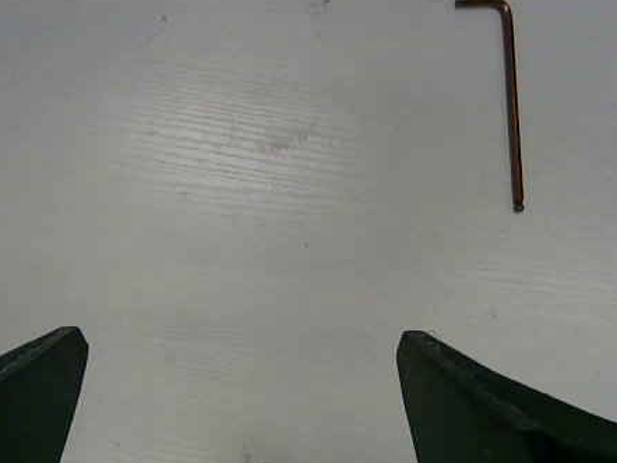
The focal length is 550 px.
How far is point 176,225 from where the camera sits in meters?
0.31

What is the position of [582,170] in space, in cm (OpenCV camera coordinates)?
(15.5, -3.4, 32.6)

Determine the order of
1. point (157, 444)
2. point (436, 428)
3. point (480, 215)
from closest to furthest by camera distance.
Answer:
1. point (436, 428)
2. point (157, 444)
3. point (480, 215)

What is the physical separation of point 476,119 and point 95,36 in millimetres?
227

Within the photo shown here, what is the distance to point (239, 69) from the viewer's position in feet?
1.06

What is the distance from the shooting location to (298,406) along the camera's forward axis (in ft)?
0.98

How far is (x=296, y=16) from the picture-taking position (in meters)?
0.33

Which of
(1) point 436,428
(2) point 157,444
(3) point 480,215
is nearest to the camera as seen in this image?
(1) point 436,428

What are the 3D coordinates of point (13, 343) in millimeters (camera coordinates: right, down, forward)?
(-170, 64, 295)

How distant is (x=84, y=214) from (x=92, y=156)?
0.03 m

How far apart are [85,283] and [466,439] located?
0.26 m

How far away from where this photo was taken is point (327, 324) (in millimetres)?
307

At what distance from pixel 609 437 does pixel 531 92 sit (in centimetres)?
28.8

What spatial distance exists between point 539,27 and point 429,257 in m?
0.15

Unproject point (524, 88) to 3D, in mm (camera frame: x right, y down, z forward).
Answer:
(123, -81, 331)

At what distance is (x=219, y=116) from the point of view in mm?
319

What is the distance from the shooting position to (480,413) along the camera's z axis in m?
0.10

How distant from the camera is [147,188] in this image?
0.31 m

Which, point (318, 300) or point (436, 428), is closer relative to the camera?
point (436, 428)

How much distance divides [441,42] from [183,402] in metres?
0.25

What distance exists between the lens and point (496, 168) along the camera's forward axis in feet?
1.06

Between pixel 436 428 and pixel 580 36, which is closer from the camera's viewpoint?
pixel 436 428
